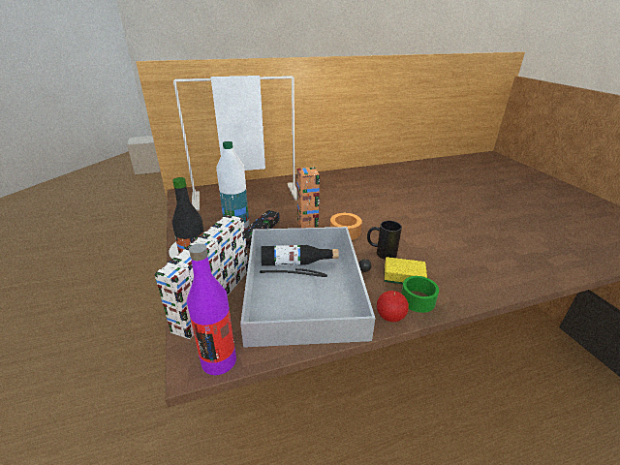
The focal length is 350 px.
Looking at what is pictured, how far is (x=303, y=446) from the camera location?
50.12 inches

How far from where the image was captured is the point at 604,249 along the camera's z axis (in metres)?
1.18

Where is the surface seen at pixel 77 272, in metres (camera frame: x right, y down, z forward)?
(-1.373, 0.238, 2.097)

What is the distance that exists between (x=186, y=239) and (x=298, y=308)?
344mm

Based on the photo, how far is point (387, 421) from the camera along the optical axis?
1352mm

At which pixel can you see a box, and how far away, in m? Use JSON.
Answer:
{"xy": [222, 263], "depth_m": 0.903}

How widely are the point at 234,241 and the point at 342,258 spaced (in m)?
0.35

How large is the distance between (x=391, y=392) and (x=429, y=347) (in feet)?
1.06

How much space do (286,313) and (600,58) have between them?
8.291ft

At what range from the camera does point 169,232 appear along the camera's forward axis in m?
1.23

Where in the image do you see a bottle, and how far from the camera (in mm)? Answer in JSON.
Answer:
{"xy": [210, 316], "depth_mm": 665}

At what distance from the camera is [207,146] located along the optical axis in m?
1.49

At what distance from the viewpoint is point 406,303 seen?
0.86m

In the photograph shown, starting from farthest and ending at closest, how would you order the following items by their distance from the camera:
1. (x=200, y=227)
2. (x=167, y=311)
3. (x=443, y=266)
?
1. (x=443, y=266)
2. (x=200, y=227)
3. (x=167, y=311)

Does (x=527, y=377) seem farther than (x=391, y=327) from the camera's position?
Yes

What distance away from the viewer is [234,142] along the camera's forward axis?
4.388 ft

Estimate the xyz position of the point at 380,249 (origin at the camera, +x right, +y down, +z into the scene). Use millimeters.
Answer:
(220, 53, 1110)

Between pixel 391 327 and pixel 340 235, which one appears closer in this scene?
pixel 391 327

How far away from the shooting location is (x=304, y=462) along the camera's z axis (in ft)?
4.02
